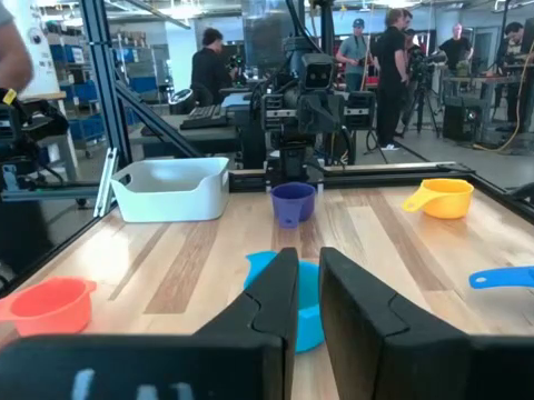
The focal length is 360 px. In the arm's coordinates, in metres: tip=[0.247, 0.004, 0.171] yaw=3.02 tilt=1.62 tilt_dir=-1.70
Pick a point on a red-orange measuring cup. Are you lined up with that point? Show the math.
Red-orange measuring cup: pixel (56, 293)
Going straight down, the gripper lands: below the picture
Gap right in the picture ≈ -0.256 m
Gap up in the picture ≈ 0.239 m
Picture right, in the arm's axes = (cos(yaw), sin(yaw)) = (cos(3.02), sin(3.02)) = (-0.993, 0.121)
Picture up, in the arm's axes = (-sin(yaw), cos(yaw)) = (-0.121, -0.993)
Move = gap right · picture right + gap up · picture up = -0.256 · (-0.993, 0.121) + 0.239 · (-0.121, -0.993) = (0.225, -0.268) m
Target = tip + move = (0.247, 0.004) + (0.225, -0.268) = (0.472, -0.264) m
Length of the move = √(0.225² + (-0.268)²) = 0.350 m
Lined up (within 0.02 m)? 0.350 ≥ 0.02, so no
